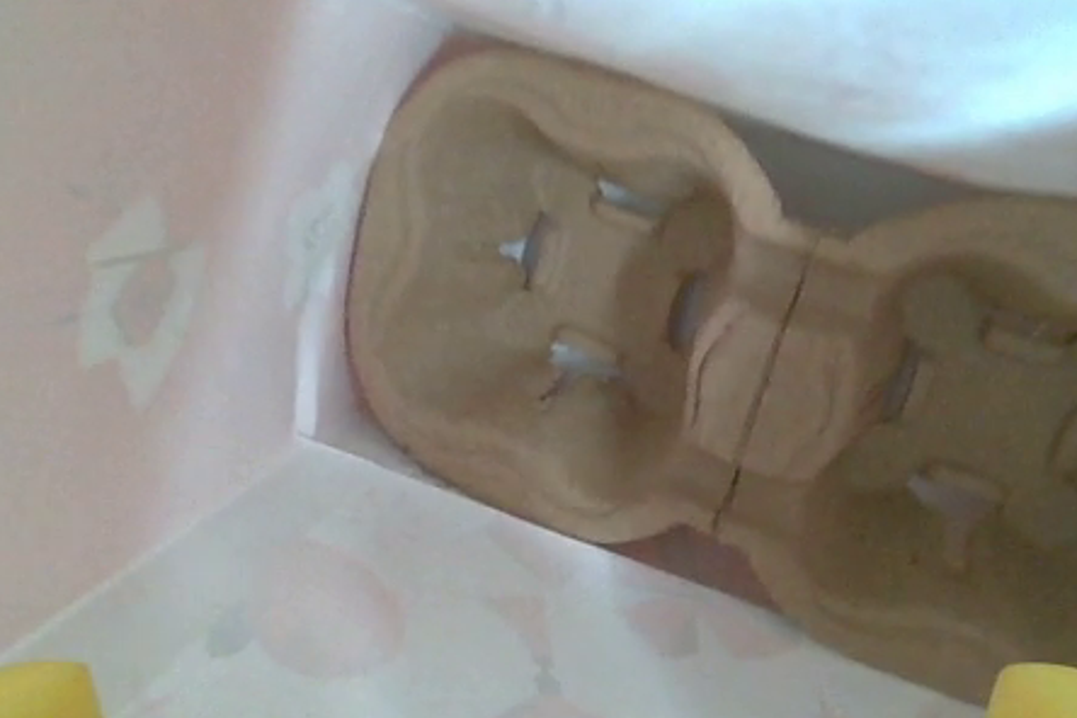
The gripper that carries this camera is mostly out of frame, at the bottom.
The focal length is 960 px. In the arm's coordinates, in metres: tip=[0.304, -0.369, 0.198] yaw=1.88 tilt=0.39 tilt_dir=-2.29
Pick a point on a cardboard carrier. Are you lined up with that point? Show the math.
Cardboard carrier: at (806, 428)
Where the gripper would land: (665, 426)
Error right in the image ≈ 0.031 m
Error up in the image ≈ 0.003 m
Image right, in the arm's axes = (cos(yaw), sin(yaw)) = (cos(1.88), sin(1.88)) = (-0.304, 0.953)
Image up, in the arm's axes = (-sin(yaw), cos(yaw)) = (-0.953, -0.304)
Move = error right × image right + error up × image up = 0.031 × (-0.304, 0.953) + 0.003 × (-0.953, -0.304) = (-0.012, 0.029) m
Target = tip + move = (0.304, -0.369) + (-0.012, 0.029) = (0.292, -0.340) m
Length of the move = √((-0.012)² + 0.029²) = 0.031 m
Lined up (within 0.02 m)? 0.031 ≥ 0.02, so no
